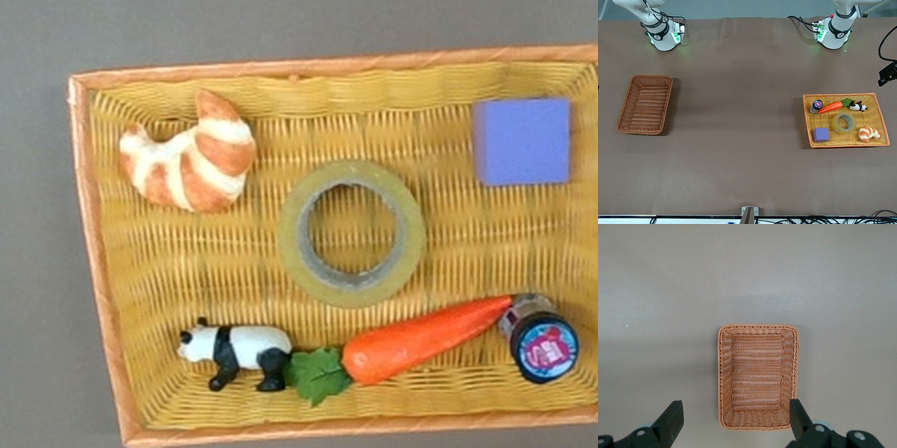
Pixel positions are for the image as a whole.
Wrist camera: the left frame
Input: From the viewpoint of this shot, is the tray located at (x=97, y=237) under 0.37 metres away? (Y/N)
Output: N
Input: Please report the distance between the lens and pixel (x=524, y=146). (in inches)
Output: 19.9 inches
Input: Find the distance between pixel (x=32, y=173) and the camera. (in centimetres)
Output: 62.4 centimetres
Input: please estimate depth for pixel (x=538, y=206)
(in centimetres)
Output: 57.1 centimetres
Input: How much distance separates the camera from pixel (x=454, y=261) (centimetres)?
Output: 58.6 centimetres
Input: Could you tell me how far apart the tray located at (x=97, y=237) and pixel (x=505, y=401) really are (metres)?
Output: 0.336 metres
